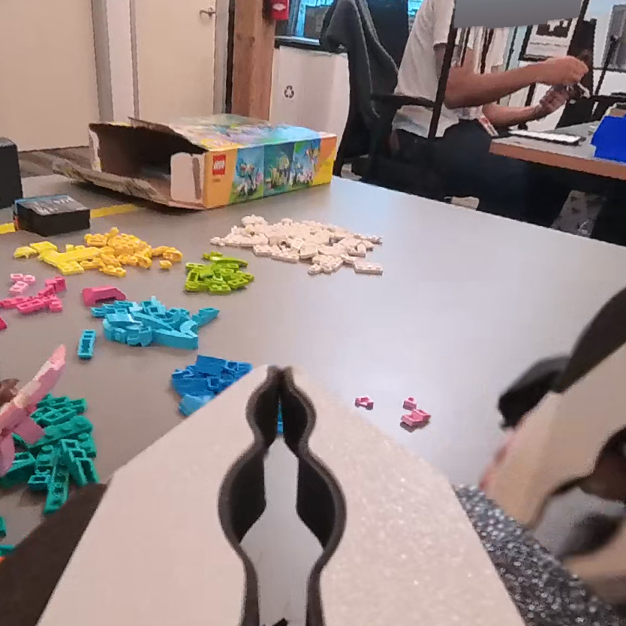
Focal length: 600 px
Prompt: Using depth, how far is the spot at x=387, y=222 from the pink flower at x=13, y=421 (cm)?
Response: approximately 58.0cm

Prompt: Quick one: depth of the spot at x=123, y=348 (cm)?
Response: approximately 37.4cm

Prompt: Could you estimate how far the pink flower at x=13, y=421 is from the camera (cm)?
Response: approximately 19.7cm

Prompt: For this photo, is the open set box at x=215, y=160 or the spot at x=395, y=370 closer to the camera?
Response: the spot at x=395, y=370

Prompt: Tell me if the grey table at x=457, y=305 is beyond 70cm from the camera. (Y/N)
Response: N

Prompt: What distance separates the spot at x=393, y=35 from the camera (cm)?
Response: approximately 267.0cm

